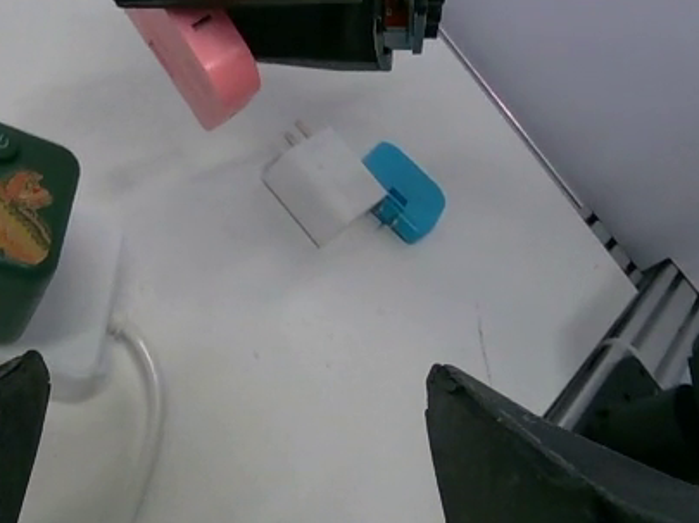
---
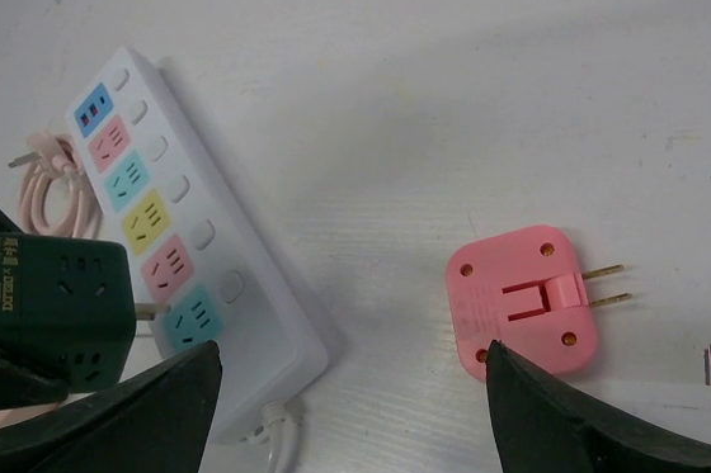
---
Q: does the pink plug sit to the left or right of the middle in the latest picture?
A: Right
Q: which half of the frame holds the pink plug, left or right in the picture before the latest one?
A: Left
